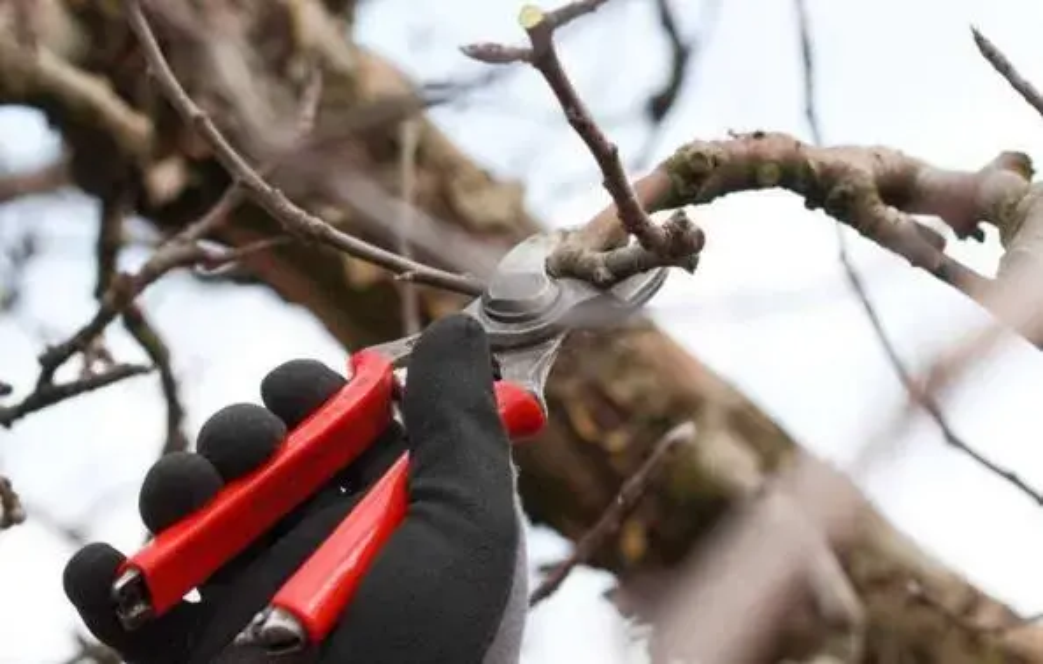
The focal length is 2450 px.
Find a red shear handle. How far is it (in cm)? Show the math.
Pixel: (374, 529)
Edge pixels: (290, 613), (529, 392)
Size in pixels = √((529 − 290)² + (613 − 392)²) = 326 px
Actual size ≈ 9.2 cm
Distance from the camera = focal length × actual size ÷ size in pixels = 2450 × 9.2 ÷ 326 = 69.1 cm
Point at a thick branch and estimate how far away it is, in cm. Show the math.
Pixel: (852, 192)
Edge pixels: (638, 181), (1042, 216)
Size in pixels = √((1042 − 638)² + (216 − 181)²) = 406 px
Actual size ≈ 15.2 cm
Distance from the camera = focal length × actual size ÷ size in pixels = 2450 × 15.2 ÷ 406 = 91.7 cm
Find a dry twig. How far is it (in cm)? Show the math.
Pixel: (615, 512)
Edge pixels: (534, 605), (690, 422)
Size in pixels = √((690 − 534)² + (605 − 422)²) = 240 px
Actual size ≈ 11.1 cm
Distance from the camera = focal length × actual size ÷ size in pixels = 2450 × 11.1 ÷ 240 = 113.3 cm
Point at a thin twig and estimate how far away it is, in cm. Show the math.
Pixel: (864, 292)
Edge pixels: (794, 0), (1036, 503)
Size in pixels = √((1036 − 794)² + (503 − 0)²) = 558 px
Actual size ≈ 22.2 cm
Distance from the camera = focal length × actual size ÷ size in pixels = 2450 × 22.2 ÷ 558 = 97.5 cm
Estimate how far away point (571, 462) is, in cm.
124.3
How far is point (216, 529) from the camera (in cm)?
71.5
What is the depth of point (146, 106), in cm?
132.6
